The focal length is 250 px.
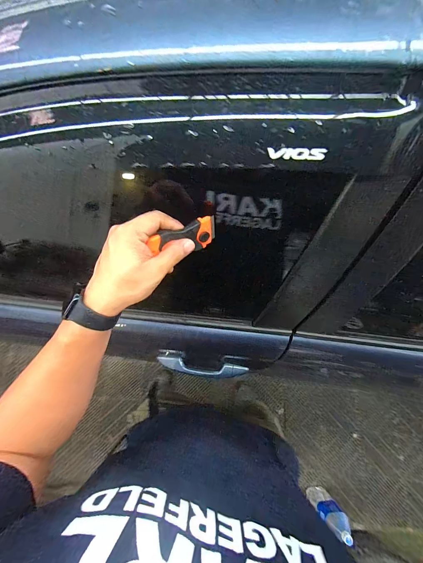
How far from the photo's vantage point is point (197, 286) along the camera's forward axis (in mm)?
668

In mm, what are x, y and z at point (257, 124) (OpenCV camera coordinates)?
(46, -155, 243)

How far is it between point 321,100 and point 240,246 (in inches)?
17.18

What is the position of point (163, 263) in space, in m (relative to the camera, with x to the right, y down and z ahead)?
(-0.056, -0.021, 0.289)

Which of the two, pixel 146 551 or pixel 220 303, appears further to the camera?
pixel 220 303

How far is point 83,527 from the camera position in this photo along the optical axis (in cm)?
20.2

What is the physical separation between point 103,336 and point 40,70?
30.1 cm

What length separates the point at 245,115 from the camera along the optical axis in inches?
9.52

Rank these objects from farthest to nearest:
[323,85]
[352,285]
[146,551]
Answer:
[352,285] > [323,85] > [146,551]

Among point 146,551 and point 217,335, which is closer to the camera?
point 146,551

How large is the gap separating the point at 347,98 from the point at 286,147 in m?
0.064

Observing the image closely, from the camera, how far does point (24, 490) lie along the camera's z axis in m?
0.264

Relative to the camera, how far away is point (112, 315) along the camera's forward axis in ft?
0.932

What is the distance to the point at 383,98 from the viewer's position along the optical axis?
225 mm

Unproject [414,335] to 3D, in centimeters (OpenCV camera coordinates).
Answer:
(33.3, 8.9, 40.4)

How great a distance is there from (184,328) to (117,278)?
0.426 metres

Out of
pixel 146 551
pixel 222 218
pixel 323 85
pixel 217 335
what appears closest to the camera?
pixel 146 551

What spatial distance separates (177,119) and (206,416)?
66.8 centimetres

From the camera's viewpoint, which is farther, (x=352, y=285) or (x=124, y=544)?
(x=352, y=285)

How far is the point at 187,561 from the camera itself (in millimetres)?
194

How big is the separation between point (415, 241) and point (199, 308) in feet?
1.588

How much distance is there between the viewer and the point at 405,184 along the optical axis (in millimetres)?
270

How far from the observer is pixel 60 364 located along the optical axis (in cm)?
28.3
